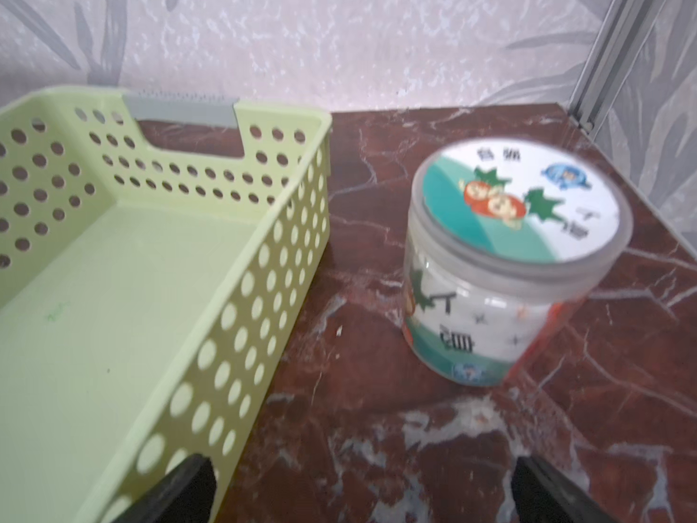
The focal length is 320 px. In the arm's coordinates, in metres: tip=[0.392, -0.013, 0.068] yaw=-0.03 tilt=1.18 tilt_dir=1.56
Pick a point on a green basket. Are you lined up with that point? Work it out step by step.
Green basket: at (66, 294)
Where the gripper would land if lowered vertically: (371, 505)
Error right in the picture ≈ -0.202 m
Error up in the picture ≈ 0.110 m
Picture right, in the arm's axes = (cos(yaw), sin(yaw)) = (cos(-0.03), sin(-0.03)) = (1.000, -0.030)
Picture up, in the arm's axes = (-sin(yaw), cos(yaw)) = (0.030, 1.000)
Move = error right × picture right + error up × picture up = -0.202 × (1.000, -0.030) + 0.110 × (0.030, 1.000) = (-0.199, 0.116) m
Target = tip + move = (0.392, -0.013) + (-0.199, 0.116) = (0.193, 0.103) m
Length of the move = √((-0.199)² + 0.116²) = 0.230 m
Lined up (within 0.02 m)? 0.230 ≥ 0.02, so no
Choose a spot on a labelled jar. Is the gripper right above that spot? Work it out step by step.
Labelled jar: at (503, 275)
Where the gripper would land if lowered vertically: (371, 505)
Error right in the picture ≈ 0.049 m
Error up in the picture ≈ 0.052 m
Picture right, in the arm's axes = (cos(yaw), sin(yaw)) = (cos(-0.03), sin(-0.03)) = (1.000, -0.030)
Picture up, in the arm's axes = (-sin(yaw), cos(yaw)) = (0.030, 1.000)
Move = error right × picture right + error up × picture up = 0.049 × (1.000, -0.030) + 0.052 × (0.030, 1.000) = (0.051, 0.051) m
Target = tip + move = (0.392, -0.013) + (0.051, 0.051) = (0.443, 0.038) m
Length of the move = √(0.051² + 0.051²) = 0.072 m
Lined up (within 0.02 m)? 0.072 ≥ 0.02, so no
